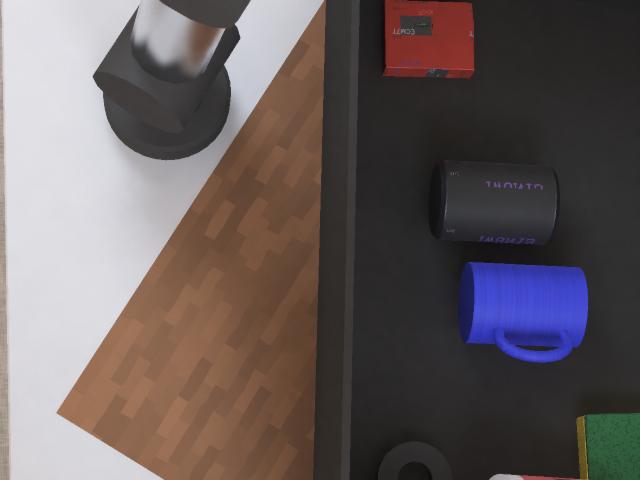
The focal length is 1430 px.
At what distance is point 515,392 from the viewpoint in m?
1.330

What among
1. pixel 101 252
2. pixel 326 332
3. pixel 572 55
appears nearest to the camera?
pixel 326 332

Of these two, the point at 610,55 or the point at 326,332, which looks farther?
the point at 610,55

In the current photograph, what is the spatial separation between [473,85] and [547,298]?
24.1cm

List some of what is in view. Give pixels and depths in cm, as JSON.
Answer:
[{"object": "box", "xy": [427, 39], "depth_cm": 137.3}]

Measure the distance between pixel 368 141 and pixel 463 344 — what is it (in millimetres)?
214

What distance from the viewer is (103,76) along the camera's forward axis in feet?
3.983

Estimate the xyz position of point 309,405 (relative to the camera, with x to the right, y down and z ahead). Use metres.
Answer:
(-0.010, 0.152, 1.310)

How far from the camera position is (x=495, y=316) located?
4.175ft

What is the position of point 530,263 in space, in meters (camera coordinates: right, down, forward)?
(0.201, 0.022, 1.359)

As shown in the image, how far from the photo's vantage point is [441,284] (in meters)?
1.346

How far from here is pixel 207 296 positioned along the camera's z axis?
1323 mm

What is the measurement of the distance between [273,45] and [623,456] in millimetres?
510

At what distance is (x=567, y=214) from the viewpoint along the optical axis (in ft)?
4.508

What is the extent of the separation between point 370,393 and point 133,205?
28.2 centimetres

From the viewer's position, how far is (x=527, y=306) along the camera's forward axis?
127.4 cm

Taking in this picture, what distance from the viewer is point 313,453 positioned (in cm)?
130.0

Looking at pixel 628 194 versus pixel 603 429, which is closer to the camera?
pixel 603 429
